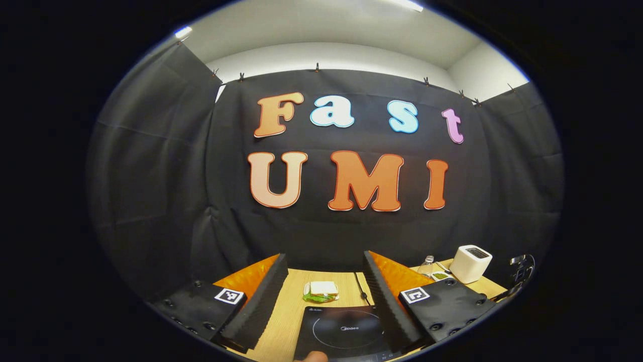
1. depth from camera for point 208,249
62.1 centimeters
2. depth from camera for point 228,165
82.6 centimeters
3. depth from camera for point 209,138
77.0 centimeters
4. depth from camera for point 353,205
75.5 centimeters
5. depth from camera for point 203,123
72.2 centimeters
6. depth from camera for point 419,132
75.8 centimeters
